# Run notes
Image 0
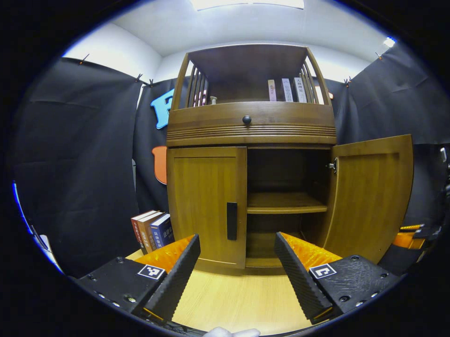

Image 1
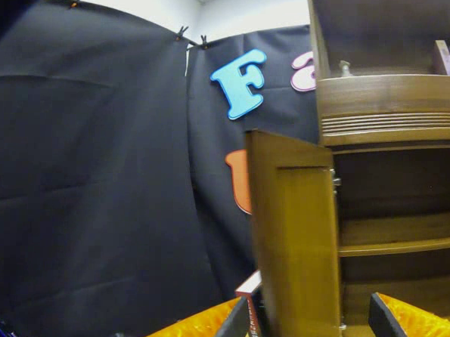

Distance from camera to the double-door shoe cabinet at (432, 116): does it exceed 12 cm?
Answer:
yes
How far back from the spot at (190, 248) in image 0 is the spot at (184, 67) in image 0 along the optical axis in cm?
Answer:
I'd say 37.2 cm.
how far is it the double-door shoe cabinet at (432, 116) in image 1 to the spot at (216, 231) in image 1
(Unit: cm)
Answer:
roughly 90.6 cm
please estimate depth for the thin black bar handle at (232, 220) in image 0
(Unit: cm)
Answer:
About 41.7 cm from the camera.
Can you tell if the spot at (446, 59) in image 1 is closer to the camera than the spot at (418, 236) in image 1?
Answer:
no
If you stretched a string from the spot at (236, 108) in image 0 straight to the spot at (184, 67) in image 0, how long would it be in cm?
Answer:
Close to 36.2 cm.
